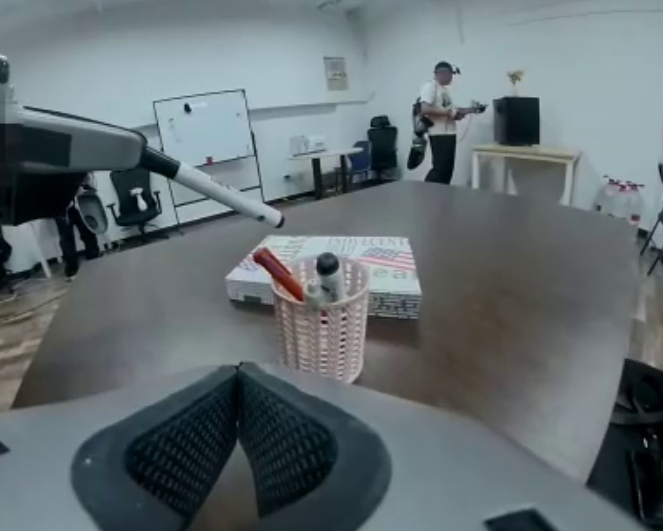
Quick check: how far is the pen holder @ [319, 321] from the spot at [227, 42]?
I'd say 4039mm.
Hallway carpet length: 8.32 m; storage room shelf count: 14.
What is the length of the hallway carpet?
The hallway carpet is 8.32 m long.
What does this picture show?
It shows a robotic gripper holding a marker near a pink basket of markers on a brown table in an office-like room.
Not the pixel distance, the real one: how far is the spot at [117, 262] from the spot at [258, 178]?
approx 3295mm
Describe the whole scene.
A large dark brown table holds a pink woven basket with markers in it, and a patterned box sits just behind it. A robotic gripper on the left holds a white marker with a black cap over the table, and another gripper is at the bottom of the view. In the background are white walls, a whiteboard, office chairs, and a person standing near a light wooden table with a black box on it.
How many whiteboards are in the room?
One whiteboard.
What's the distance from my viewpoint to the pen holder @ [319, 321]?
About 200mm.
